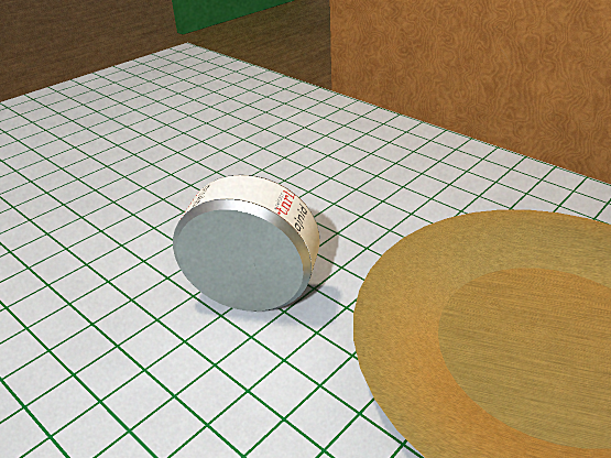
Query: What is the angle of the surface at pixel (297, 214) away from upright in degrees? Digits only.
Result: 39
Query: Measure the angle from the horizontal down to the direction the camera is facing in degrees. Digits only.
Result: 36
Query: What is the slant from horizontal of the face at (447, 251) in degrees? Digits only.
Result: 14
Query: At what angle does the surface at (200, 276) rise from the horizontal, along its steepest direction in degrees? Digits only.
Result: 90
